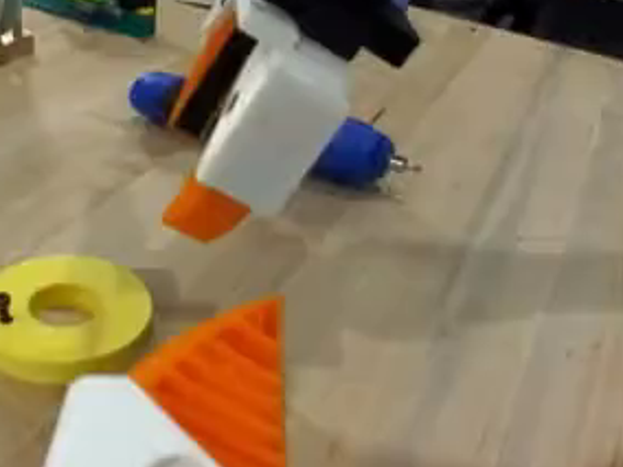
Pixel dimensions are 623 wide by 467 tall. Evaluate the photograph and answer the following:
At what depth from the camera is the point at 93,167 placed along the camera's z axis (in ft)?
1.84

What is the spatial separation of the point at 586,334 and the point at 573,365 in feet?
0.11

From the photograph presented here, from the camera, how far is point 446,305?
0.48m

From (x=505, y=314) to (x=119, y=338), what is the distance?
0.756 feet

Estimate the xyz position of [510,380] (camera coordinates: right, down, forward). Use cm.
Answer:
(10.7, 8.0, 43.2)

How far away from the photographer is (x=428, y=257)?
522mm

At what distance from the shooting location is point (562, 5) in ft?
5.79

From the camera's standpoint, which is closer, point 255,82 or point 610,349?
point 255,82

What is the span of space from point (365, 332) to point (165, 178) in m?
0.20

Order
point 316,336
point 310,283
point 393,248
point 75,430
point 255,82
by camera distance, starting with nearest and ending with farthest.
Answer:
point 75,430 < point 255,82 < point 316,336 < point 310,283 < point 393,248

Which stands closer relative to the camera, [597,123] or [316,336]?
[316,336]

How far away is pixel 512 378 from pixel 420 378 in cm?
5.2

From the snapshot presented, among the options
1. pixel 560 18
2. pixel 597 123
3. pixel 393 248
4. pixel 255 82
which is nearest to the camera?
pixel 255 82

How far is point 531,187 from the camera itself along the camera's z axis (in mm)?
628

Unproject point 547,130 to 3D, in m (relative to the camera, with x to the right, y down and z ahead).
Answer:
(0.209, -0.091, 0.727)

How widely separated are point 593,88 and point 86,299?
600mm

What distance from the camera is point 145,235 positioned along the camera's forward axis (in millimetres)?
499

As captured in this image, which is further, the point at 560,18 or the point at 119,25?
the point at 560,18

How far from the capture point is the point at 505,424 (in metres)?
0.40

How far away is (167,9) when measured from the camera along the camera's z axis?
2.536ft

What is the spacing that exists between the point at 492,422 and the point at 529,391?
0.118 ft

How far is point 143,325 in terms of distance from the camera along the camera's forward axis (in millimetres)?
404

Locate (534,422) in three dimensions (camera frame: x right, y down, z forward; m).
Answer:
(0.113, 0.096, 0.406)
